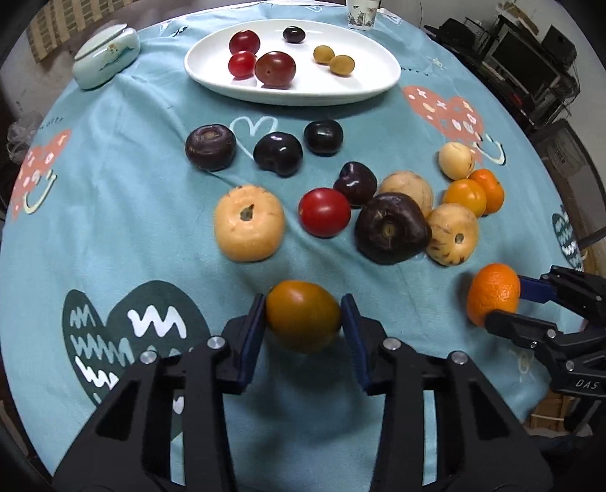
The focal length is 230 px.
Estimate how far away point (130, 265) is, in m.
0.129
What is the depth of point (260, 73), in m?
0.178
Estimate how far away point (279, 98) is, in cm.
16.2
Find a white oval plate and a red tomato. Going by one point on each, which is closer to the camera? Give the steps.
White oval plate: pixel (375, 74), depth ≈ 22.2 cm
Red tomato: pixel (325, 212), depth ≈ 13.7 cm
Compare the depths: 13.7 < 22.2
Closer to the camera: red tomato
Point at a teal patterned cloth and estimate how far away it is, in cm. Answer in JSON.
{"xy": [112, 265], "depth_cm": 12.6}
